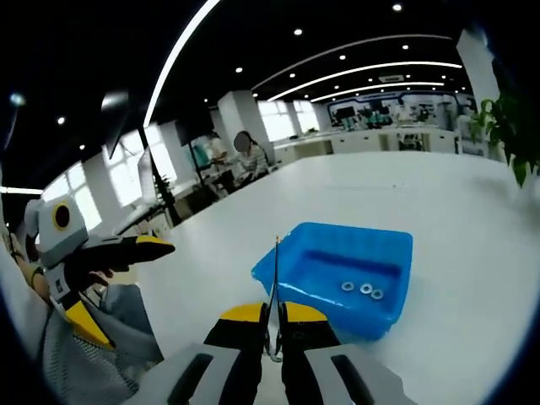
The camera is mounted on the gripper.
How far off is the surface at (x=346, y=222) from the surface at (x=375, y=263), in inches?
Around 5.4in
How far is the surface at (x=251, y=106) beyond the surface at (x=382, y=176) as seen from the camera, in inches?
Around 129.7in
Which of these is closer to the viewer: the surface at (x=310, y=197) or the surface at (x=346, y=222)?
The surface at (x=346, y=222)
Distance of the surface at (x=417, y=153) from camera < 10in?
Nope
